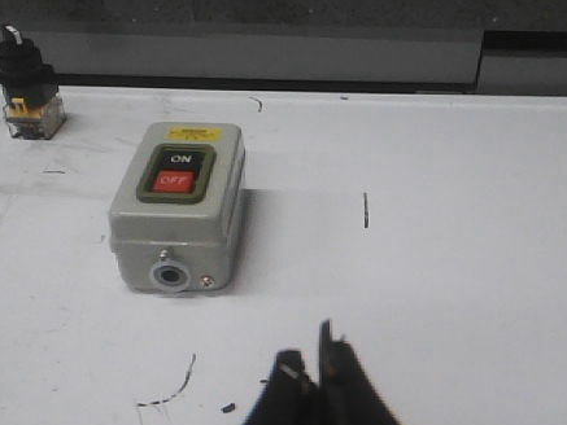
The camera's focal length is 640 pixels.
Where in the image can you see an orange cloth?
Not visible
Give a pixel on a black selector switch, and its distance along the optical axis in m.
[26, 86], 0.437 m
